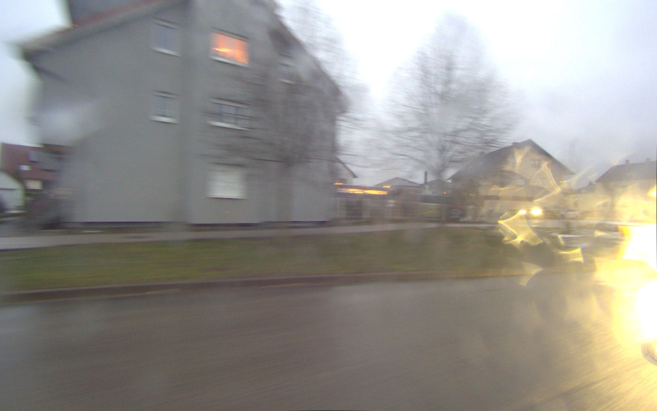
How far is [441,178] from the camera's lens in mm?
13849

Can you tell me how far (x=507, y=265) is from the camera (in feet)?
27.8

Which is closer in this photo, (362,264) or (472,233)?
(362,264)

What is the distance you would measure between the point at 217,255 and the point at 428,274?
5.03 m

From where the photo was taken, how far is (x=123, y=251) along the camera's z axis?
838 cm

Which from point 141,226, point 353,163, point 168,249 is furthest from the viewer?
point 141,226

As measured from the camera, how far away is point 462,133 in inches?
485

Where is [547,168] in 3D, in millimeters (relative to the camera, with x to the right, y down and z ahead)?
(32955, -5789, 51356)

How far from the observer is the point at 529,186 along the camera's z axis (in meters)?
51.4

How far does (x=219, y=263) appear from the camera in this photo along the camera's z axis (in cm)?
746

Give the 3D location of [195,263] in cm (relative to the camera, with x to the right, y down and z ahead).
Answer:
(-302, 118, 751)

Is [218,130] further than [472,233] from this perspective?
Yes

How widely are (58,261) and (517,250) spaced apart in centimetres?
1206

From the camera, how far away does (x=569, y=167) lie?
1597 cm

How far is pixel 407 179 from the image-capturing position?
13.9m

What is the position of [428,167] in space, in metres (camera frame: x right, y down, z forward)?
(3.47, -1.38, 11.99)

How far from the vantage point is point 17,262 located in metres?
6.91

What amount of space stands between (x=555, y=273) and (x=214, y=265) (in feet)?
25.3

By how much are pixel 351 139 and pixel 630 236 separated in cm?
1309

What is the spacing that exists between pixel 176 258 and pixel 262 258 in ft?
6.66

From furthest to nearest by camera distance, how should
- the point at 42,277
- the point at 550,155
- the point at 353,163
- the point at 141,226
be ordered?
the point at 550,155
the point at 141,226
the point at 353,163
the point at 42,277

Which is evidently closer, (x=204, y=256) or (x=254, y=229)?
(x=204, y=256)

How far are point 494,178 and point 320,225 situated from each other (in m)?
8.13
